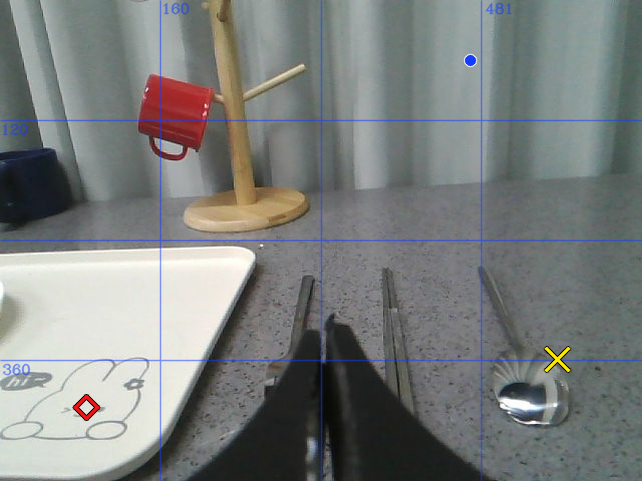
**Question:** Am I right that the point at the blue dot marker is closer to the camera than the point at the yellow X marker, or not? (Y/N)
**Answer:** N

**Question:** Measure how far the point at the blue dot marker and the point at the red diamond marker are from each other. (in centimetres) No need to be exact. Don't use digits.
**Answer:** fifty-five centimetres

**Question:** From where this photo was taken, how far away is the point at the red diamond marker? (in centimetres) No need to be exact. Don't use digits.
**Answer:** twenty-seven centimetres

